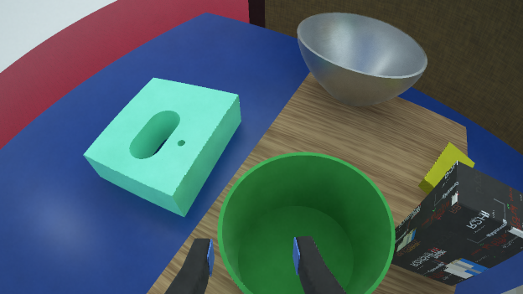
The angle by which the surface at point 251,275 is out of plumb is 90°.
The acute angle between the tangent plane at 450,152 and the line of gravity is 90°.
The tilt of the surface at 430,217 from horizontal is 90°.
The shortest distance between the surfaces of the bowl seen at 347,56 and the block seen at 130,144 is 9 cm.
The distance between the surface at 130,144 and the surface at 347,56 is 34 cm.
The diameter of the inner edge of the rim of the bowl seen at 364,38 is 17 cm.
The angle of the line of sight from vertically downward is 39°.
